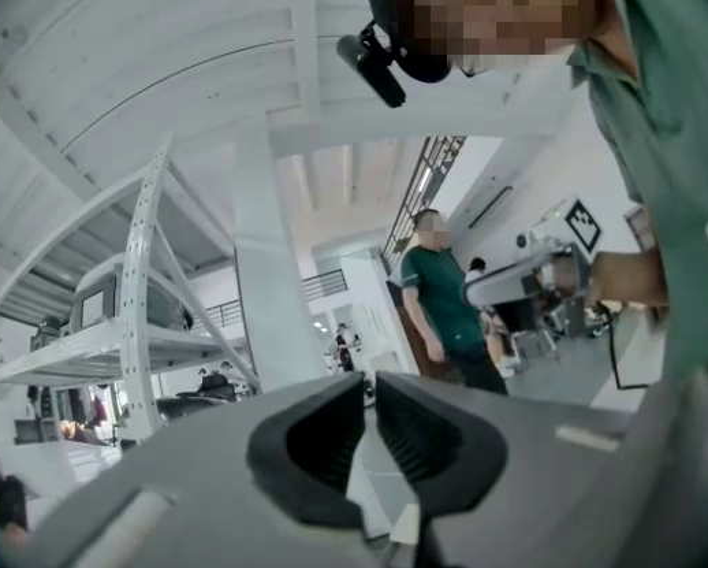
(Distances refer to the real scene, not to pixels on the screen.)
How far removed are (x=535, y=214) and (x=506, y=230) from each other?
2.185ft

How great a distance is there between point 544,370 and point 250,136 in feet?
10.644

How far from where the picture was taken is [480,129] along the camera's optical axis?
1.580 meters

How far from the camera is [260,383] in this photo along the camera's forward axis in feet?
2.190

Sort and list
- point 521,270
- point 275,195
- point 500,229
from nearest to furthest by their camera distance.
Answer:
point 521,270
point 275,195
point 500,229

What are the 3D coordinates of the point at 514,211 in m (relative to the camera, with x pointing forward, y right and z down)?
(2.936, 2.817, -1.255)

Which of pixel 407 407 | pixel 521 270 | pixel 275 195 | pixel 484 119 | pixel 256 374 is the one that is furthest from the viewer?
pixel 484 119

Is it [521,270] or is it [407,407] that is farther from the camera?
[521,270]

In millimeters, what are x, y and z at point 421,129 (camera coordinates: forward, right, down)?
(1488, 585, -1353)

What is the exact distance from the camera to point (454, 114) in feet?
4.529

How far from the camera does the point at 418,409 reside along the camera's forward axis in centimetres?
7.8

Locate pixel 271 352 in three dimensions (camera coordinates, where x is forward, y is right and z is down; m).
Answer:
(0.704, -0.297, 0.247)

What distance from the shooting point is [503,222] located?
3.238 meters

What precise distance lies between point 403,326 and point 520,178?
10.192ft

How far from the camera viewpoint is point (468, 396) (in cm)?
7.4

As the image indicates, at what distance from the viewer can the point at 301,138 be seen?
1.303 meters

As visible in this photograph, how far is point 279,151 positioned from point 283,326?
4.331 feet

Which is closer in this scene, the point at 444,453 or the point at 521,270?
the point at 444,453

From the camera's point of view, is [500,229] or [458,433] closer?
[458,433]

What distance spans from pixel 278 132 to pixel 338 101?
51.7 centimetres

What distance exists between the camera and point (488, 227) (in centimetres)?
359.9

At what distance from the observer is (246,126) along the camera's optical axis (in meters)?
1.089

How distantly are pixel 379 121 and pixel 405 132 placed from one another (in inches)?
11.37
